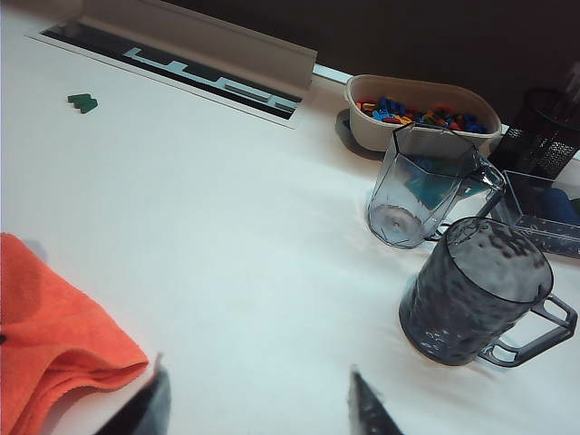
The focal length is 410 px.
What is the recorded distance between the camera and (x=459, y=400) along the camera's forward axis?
315 millimetres

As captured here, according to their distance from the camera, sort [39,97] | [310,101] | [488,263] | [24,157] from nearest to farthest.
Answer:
1. [488,263]
2. [24,157]
3. [39,97]
4. [310,101]

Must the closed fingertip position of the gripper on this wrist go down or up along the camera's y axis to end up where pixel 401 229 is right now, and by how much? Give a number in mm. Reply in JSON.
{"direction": "up", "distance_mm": 24}

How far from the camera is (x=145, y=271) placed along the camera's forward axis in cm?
34.4

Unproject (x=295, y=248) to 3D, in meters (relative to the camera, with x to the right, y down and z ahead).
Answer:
(0.001, 0.031, 0.389)

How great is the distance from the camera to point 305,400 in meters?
0.29

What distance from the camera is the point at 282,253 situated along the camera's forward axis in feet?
1.26

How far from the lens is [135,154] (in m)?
0.44

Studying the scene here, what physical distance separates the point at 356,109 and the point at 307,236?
0.16m

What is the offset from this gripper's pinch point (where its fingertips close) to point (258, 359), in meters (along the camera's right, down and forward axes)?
(-0.018, 0.070, 0.213)

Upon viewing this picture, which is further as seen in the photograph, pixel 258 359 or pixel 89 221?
pixel 89 221

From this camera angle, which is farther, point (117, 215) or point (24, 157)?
point (24, 157)

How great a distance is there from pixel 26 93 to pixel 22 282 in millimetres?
284

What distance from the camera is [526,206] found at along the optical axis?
431 mm

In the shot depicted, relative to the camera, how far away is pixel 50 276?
30.9cm

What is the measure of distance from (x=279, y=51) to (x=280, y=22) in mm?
44

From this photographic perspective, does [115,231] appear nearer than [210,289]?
No

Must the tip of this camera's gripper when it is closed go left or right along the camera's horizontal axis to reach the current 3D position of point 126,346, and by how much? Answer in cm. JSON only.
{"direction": "left", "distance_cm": 10.8}

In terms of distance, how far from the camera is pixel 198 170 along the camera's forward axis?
44.1 centimetres

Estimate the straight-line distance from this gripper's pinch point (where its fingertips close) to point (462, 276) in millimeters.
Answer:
217

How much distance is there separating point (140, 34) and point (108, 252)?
413 millimetres

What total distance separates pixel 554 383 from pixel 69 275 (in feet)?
1.32

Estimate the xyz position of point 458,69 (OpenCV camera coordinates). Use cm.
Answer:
(21.5, -19.4, 54.6)

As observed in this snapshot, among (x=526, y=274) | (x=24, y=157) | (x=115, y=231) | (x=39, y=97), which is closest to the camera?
(x=526, y=274)

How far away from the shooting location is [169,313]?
32.2cm

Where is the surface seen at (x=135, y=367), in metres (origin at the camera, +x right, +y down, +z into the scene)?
(-0.110, 0.104, 0.284)

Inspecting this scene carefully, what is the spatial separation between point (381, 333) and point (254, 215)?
0.536ft
